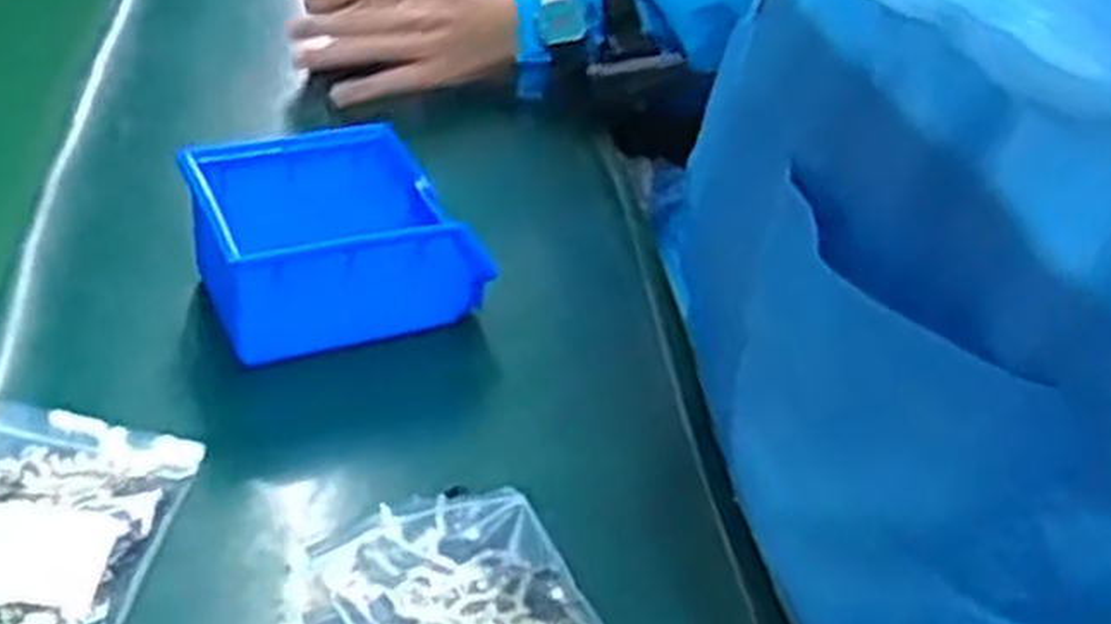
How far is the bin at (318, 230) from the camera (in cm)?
67.4
